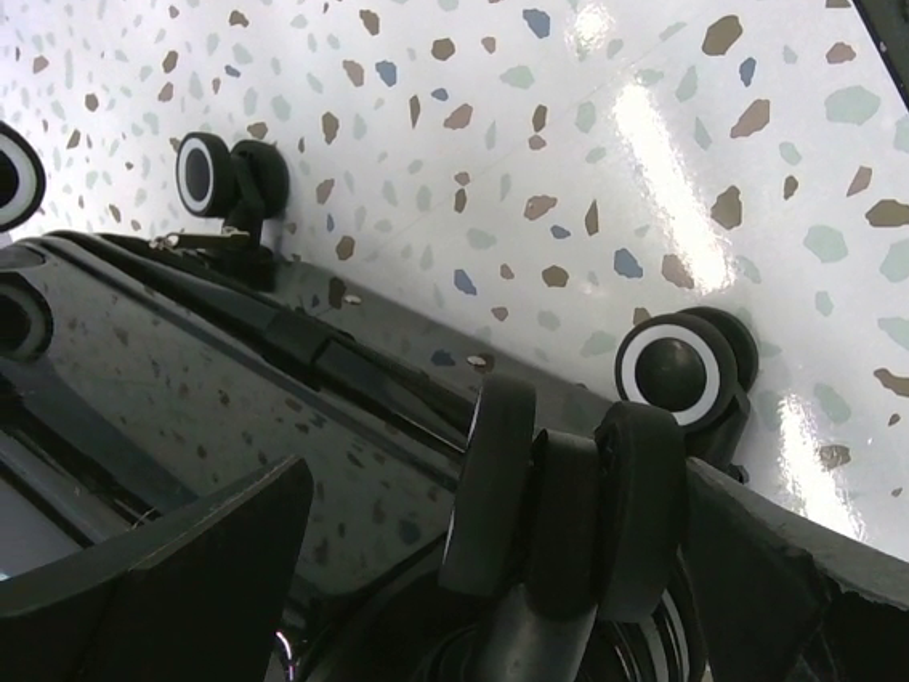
Q1. The side wheel seen at (204, 174) — how far ahead of the fingertips along the approach axis?
A: 4.4 cm
B: 15.1 cm
C: 8.2 cm
D: 27.8 cm
A1. D

Q2. lateral offset of the side wheel seen at (204, 174) from the gripper fingers?
A: right: 19.4 cm
B: left: 19.4 cm
A2. B

